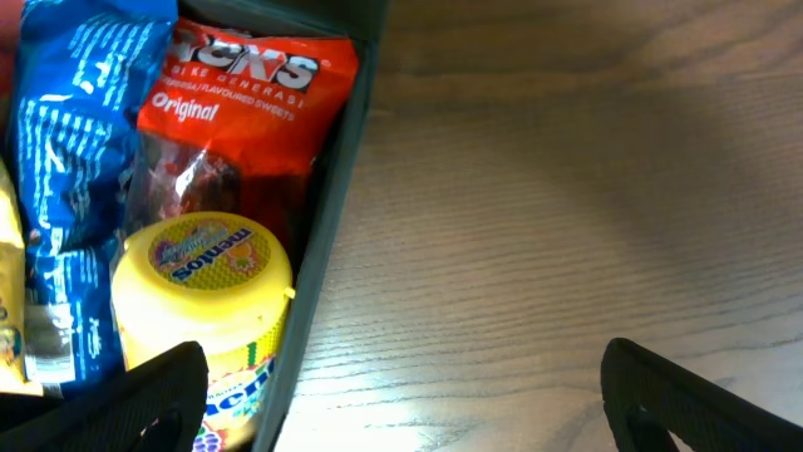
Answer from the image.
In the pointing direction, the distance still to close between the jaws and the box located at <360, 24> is 7.0 inches.
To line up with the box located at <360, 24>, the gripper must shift left.
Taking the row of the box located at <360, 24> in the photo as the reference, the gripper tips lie below it.
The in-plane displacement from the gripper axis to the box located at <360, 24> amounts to 0.9 inches to the left and 3.1 inches up.
